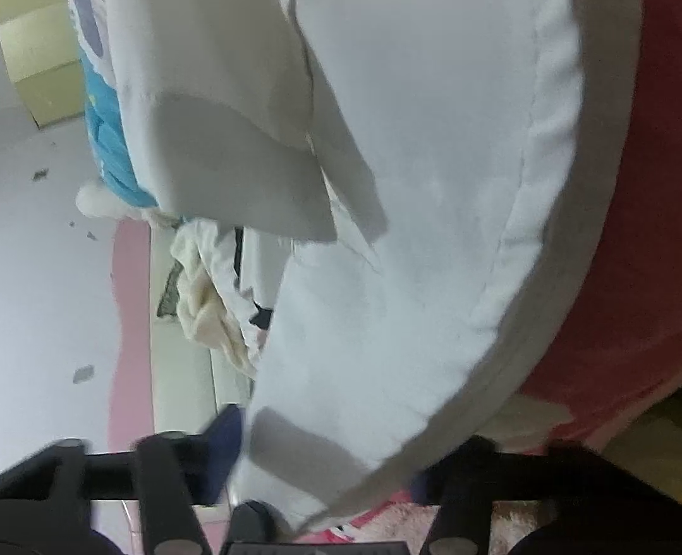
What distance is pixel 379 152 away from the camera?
80mm

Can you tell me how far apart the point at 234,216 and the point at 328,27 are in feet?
0.134

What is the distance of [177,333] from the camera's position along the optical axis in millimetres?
1329

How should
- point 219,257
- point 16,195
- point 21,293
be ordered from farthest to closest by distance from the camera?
point 16,195 > point 21,293 > point 219,257

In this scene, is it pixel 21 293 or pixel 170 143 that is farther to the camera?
pixel 21 293

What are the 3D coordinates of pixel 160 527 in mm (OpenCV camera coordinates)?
(-26, 36, 59)

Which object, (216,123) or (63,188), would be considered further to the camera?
(63,188)

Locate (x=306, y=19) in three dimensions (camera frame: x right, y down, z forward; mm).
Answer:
(-5, -45, 73)

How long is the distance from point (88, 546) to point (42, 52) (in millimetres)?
2509

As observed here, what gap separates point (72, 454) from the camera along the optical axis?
0.246 feet

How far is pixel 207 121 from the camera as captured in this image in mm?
81

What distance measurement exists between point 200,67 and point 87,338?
159.3cm

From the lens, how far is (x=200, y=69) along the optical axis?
77 millimetres

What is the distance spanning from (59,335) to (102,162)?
2.773 ft

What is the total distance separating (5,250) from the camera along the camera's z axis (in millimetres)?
1658

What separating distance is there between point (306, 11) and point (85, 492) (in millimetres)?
91

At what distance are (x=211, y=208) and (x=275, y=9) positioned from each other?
0.040m

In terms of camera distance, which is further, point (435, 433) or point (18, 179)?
point (18, 179)

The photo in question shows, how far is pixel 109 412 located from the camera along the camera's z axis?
126.0cm

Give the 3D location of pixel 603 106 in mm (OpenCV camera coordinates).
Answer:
(33, -21, 49)

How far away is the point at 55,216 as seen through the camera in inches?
69.51

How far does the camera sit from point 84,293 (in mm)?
1526

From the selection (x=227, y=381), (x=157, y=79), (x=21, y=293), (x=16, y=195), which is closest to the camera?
(x=157, y=79)
